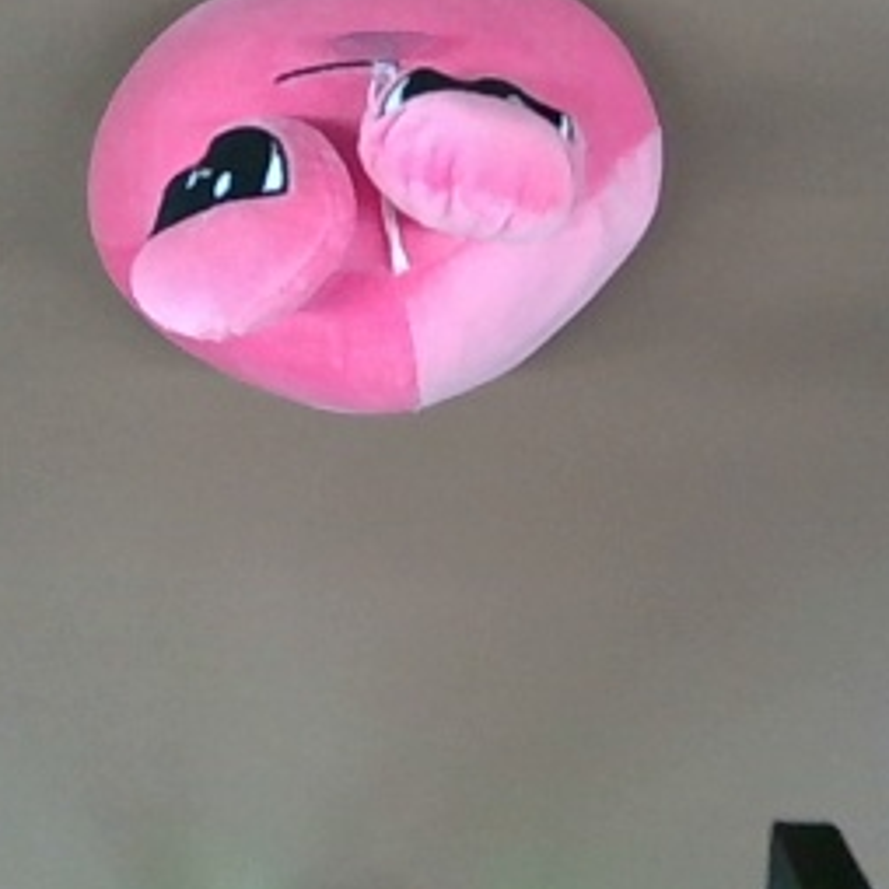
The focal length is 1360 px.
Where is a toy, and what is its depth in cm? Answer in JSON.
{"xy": [376, 162], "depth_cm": 33.8}
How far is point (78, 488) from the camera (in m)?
0.580
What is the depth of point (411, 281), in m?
0.378
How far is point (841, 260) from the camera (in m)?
0.542
